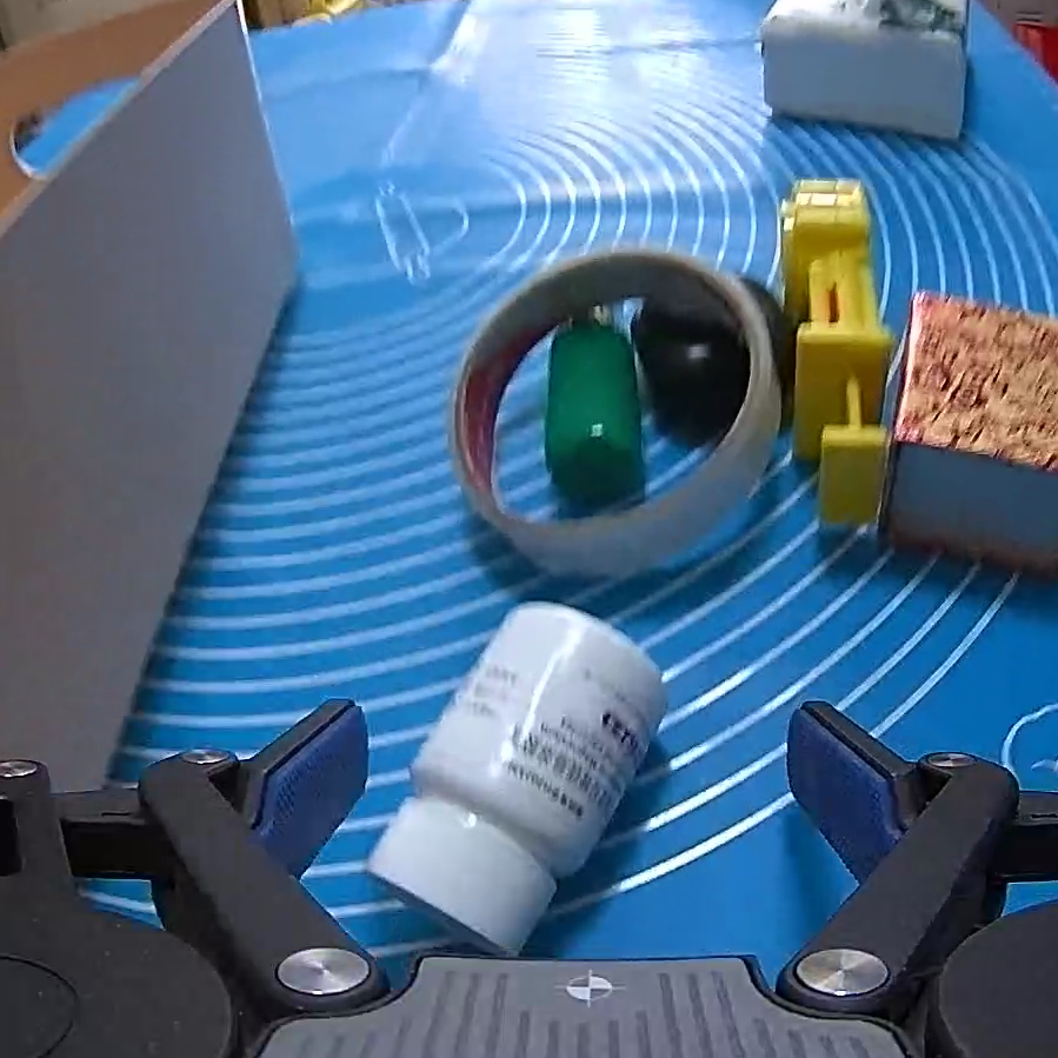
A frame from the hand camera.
* **depth order the toppled white bottle at pixel (524, 769) vs the tissue box at pixel (838, 62) - farther:** The tissue box
* **gripper opening for the tape roll:** 0.079 m
